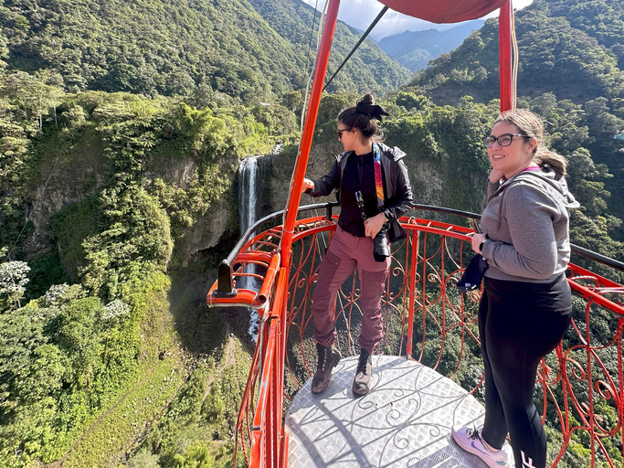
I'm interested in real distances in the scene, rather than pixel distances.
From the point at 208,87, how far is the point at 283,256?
29051mm

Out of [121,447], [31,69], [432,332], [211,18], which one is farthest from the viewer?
[211,18]

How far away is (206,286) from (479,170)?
1413 cm

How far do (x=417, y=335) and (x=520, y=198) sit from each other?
10.3 metres

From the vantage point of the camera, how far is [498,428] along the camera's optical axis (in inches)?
56.1

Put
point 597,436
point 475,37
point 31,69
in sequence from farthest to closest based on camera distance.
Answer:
point 475,37, point 31,69, point 597,436

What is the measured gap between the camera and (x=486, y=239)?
109 centimetres

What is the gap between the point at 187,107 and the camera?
11.7m

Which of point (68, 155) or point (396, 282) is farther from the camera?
point (396, 282)

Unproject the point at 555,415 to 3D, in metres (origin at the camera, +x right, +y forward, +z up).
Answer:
(7.16, 7.83, -5.31)

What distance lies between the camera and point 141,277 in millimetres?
10010

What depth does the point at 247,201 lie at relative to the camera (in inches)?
527

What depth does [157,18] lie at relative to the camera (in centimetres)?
2851

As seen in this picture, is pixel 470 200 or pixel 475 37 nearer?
pixel 470 200

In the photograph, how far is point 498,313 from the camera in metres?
1.11

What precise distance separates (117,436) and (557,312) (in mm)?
10527

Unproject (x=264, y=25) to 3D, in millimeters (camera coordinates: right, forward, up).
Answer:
(-7324, 44170, 32802)

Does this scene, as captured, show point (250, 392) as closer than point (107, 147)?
Yes

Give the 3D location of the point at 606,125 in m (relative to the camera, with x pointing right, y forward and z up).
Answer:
(16.46, 14.81, 6.05)

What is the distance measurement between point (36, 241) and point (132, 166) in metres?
4.50

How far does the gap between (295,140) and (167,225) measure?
8205 mm

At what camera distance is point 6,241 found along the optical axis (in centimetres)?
1066

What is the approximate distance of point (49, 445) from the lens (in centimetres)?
697
